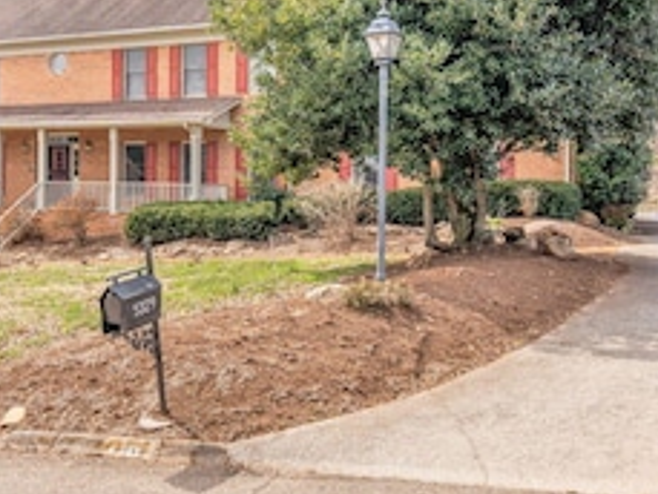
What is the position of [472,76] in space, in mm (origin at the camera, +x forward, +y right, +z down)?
(10493, 1682, -2076)

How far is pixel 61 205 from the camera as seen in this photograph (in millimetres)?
22515

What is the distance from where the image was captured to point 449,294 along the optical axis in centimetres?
930

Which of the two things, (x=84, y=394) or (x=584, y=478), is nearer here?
(x=584, y=478)

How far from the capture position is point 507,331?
8.69m

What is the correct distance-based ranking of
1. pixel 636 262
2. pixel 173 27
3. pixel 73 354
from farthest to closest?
1. pixel 173 27
2. pixel 636 262
3. pixel 73 354

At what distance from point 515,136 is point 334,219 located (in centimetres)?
513

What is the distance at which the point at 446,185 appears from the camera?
12792mm

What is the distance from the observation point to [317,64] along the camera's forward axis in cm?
1089

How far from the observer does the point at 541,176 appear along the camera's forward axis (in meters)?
23.5

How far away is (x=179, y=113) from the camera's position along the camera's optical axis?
22069 mm

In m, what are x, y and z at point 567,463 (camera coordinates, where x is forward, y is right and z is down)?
(5.48, 1.39, 1.28)

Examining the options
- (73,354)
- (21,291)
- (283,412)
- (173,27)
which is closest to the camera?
(283,412)

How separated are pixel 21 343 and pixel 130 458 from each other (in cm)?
320

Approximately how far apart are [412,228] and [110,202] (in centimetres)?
832

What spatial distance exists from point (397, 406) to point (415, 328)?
1530 millimetres

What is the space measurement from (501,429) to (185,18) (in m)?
20.2

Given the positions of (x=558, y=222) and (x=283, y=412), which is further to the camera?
(x=558, y=222)

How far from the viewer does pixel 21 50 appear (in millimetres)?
26139

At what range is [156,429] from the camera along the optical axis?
5.79 m

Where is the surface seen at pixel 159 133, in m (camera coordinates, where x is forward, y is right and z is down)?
(24.11, -4.88, -3.25)

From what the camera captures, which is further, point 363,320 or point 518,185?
point 518,185

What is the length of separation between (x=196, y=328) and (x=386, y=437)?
244cm
